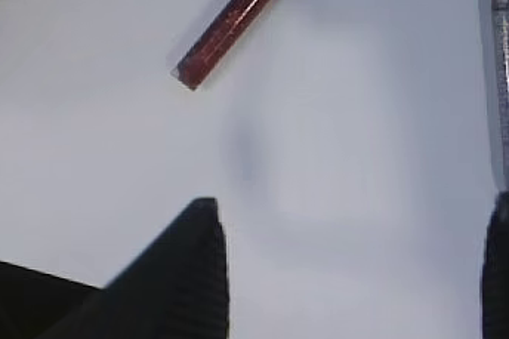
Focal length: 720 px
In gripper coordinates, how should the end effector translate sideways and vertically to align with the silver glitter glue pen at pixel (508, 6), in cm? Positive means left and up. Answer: [-7.8, -4.4]
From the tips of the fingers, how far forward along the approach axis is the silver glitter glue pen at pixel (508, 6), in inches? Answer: 8.7
